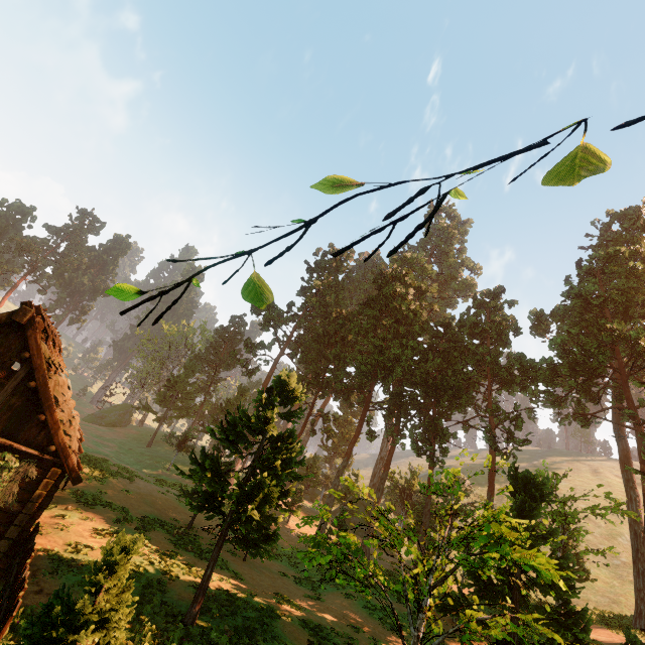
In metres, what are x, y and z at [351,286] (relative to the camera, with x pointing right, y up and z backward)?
(5.80, 7.22, -65.12)

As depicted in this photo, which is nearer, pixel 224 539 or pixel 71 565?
pixel 224 539

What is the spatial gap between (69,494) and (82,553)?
7.60 meters

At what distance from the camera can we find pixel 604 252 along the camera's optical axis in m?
30.6

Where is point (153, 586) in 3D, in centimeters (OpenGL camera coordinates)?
(-626, -977, -1196)

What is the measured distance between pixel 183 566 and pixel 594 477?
7541 centimetres

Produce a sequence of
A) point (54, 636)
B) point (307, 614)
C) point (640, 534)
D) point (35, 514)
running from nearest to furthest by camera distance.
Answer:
point (54, 636) < point (35, 514) < point (307, 614) < point (640, 534)

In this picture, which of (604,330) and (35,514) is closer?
(35,514)

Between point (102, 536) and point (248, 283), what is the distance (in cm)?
1870

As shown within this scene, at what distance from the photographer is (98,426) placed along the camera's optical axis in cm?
5197

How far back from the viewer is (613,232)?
134 ft

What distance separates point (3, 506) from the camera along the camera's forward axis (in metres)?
10.7

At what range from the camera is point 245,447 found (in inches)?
497

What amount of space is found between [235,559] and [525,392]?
2839 cm

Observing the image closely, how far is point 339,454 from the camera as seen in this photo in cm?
5881

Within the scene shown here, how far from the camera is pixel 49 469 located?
454 inches

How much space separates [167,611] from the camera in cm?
1077

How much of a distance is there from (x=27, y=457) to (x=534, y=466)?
84023 mm

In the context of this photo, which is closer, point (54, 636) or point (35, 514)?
point (54, 636)

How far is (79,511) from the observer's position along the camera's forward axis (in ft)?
56.1

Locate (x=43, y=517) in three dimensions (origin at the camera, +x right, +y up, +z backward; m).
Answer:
(-13.60, -9.51, -15.73)

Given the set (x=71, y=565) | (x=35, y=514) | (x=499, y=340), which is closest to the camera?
(x=35, y=514)

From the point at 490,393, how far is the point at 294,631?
2689cm
